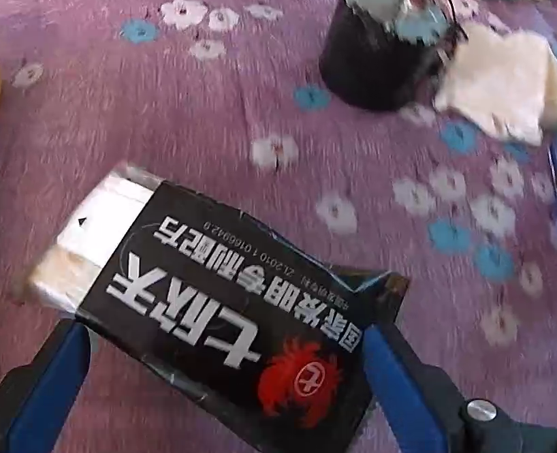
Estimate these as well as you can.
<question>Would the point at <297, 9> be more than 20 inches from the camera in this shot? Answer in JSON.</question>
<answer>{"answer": false}</answer>
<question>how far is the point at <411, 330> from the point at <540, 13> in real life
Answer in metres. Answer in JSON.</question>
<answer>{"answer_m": 0.36}</answer>
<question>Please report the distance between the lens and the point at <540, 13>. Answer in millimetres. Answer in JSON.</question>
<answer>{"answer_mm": 318}</answer>
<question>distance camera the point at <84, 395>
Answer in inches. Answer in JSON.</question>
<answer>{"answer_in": 5}</answer>
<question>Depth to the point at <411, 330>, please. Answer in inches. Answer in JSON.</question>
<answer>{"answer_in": 6}</answer>
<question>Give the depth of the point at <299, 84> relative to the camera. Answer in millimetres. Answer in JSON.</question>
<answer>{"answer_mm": 215}</answer>
